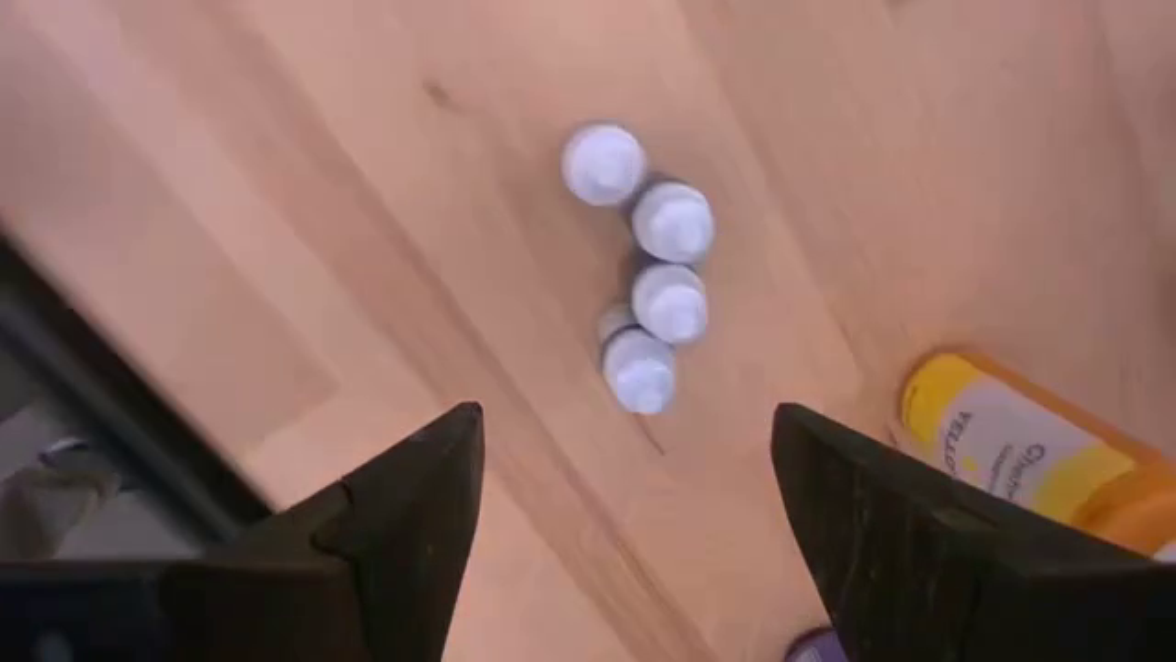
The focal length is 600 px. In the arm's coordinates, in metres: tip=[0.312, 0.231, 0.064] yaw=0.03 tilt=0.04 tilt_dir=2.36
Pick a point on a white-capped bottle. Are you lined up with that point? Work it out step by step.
White-capped bottle: pixel (638, 357)
Going straight down, the gripper lands at: (633, 360)
Offset right in the picture ≈ 0.001 m
Offset up in the picture ≈ 0.001 m
Picture right, in the arm's axes = (cos(yaw), sin(yaw)) = (cos(0.03), sin(0.03)) = (1.000, 0.030)
Picture up, in the arm's axes = (-sin(yaw), cos(yaw)) = (-0.030, 1.000)
Move = offset right · picture right + offset up · picture up = 0.001 · (1.000, 0.030) + 0.001 · (-0.030, 1.000) = (0.001, 0.001) m
Target = tip + move = (0.312, 0.231) + (0.001, 0.001) = (0.313, 0.232) m
Length of the move = √(0.001² + 0.001²) = 0.001 m
Lined up (within 0.02 m)? 0.001 < 0.02, so yes
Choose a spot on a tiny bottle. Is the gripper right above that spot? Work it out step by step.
Tiny bottle: pixel (667, 285)
Going straight down, the gripper lands at: (633, 360)
Offset right in the picture ≈ 0.007 m
Offset up in the picture ≈ 0.020 m
Picture right, in the arm's axes = (cos(yaw), sin(yaw)) = (cos(0.03), sin(0.03)) = (1.000, 0.030)
Picture up, in the arm's axes = (-sin(yaw), cos(yaw)) = (-0.030, 1.000)
Move = offset right · picture right + offset up · picture up = 0.007 · (1.000, 0.030) + 0.020 · (-0.030, 1.000) = (0.006, 0.020) m
Target = tip + move = (0.312, 0.231) + (0.006, 0.020) = (0.318, 0.251) m
Length of the move = √(0.006² + 0.020²) = 0.021 m
Lined up (within 0.02 m)? 0.021 ≥ 0.02, so no
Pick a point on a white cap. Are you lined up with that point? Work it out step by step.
White cap: pixel (601, 149)
Going straight down, the gripper lands at: (633, 360)
Offset right in the picture ≈ -0.009 m
Offset up in the picture ≈ 0.048 m
Picture right, in the arm's axes = (cos(yaw), sin(yaw)) = (cos(0.03), sin(0.03)) = (1.000, 0.030)
Picture up, in the arm's axes = (-sin(yaw), cos(yaw)) = (-0.030, 1.000)
Move = offset right · picture right + offset up · picture up = -0.009 · (1.000, 0.030) + 0.048 · (-0.030, 1.000) = (-0.010, 0.048) m
Target = tip + move = (0.312, 0.231) + (-0.010, 0.048) = (0.302, 0.279) m
Length of the move = √((-0.010)² + 0.048²) = 0.049 m
Lined up (within 0.02 m)? 0.049 ≥ 0.02, so no
